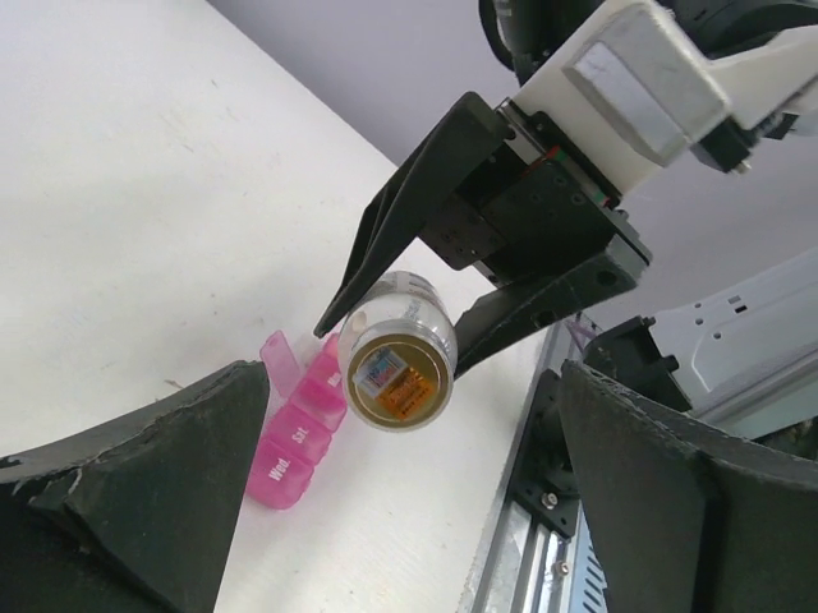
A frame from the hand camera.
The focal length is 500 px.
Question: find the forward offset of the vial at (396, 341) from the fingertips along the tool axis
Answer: 2.1 centimeters

